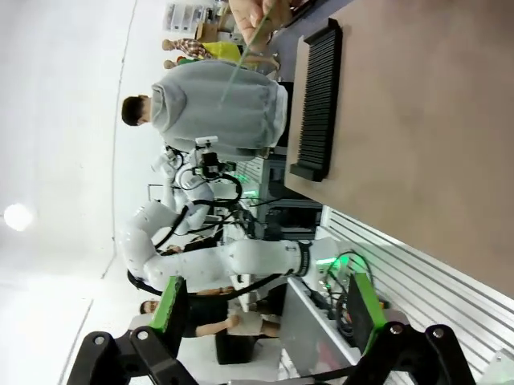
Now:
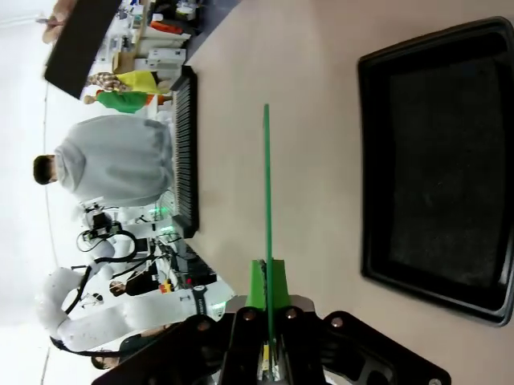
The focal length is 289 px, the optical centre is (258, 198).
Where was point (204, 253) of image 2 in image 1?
[331, 199]
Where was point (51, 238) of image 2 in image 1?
[113, 195]
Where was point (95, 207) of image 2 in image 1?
[207, 145]
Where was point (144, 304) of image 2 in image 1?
[251, 247]
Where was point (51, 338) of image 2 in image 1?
[130, 274]
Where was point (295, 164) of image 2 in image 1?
[480, 98]
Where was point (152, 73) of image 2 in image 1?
[238, 46]
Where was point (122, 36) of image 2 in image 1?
[207, 8]
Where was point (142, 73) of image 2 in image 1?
[228, 45]
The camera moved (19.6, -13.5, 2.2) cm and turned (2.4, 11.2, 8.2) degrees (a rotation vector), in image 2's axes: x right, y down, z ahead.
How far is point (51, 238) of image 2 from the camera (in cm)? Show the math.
Match in image 1: (113, 195)
Lens distortion: too large to triangulate
Depth by eye ~ 427.7 cm
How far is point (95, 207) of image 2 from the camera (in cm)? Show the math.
Match in image 1: (207, 145)
Lens distortion: too large to triangulate
Depth by eye ~ 94.8 cm
